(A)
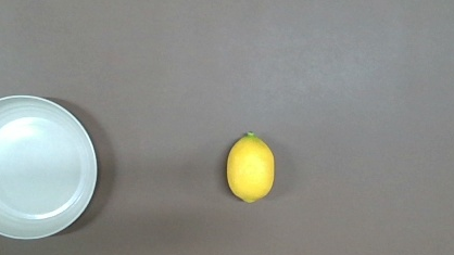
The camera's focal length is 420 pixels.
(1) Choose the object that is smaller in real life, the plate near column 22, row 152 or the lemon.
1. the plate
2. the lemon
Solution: 2. the lemon
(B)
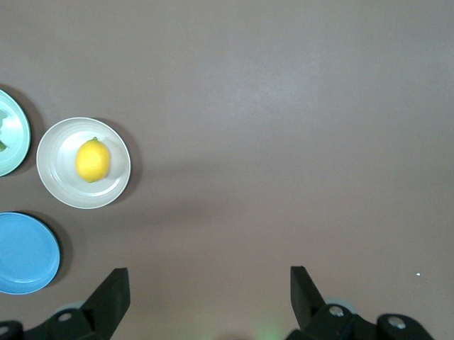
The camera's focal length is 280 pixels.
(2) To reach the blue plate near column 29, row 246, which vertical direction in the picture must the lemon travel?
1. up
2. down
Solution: 2. down
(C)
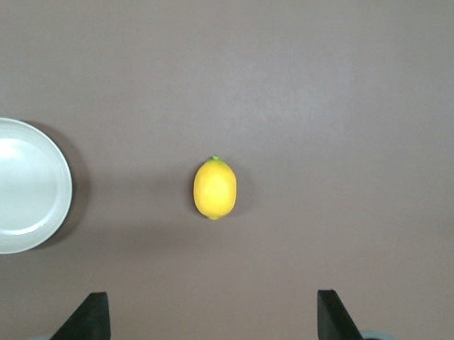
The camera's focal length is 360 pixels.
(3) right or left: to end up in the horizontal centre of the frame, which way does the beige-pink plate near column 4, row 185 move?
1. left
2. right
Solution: 2. right
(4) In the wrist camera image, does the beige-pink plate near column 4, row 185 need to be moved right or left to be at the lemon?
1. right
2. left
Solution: 1. right
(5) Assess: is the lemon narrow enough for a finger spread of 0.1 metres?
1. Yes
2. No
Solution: 1. Yes
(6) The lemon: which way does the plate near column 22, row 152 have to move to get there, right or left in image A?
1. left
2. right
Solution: 2. right
